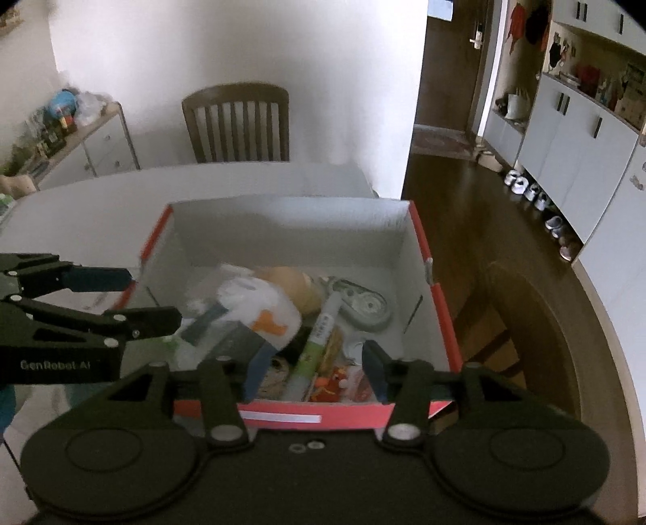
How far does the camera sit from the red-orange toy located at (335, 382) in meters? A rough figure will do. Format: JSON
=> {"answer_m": 0.26}
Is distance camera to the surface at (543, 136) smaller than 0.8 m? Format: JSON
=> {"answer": false}
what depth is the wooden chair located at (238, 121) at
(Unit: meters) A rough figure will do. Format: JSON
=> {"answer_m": 1.10}
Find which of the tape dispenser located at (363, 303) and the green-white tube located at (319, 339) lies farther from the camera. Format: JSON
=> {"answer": "tape dispenser"}
